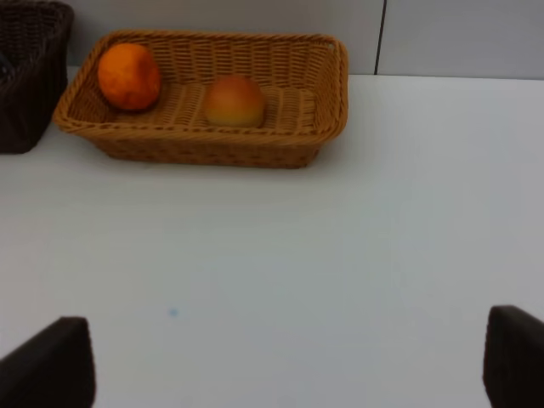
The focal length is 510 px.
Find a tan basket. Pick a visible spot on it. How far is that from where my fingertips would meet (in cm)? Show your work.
Where the fingertips would meet: at (290, 339), depth: about 12.0 cm
Tan basket: at (328, 128), depth: about 48.7 cm
Ahead = object depth - fingertip depth = 48.7 - 12.0 = 36.7 cm
Right of the fingertips: about 5.1 cm
Down from the fingertips: about -10.6 cm
Straight-line distance = sqrt(ahead^2 + right^2 + down^2) = sqrt(36.7^2 + 5.1^2 + (-10.6)^2) = 38.5 cm
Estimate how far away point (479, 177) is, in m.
0.526
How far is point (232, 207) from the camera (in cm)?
51.0
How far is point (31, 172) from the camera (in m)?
0.557
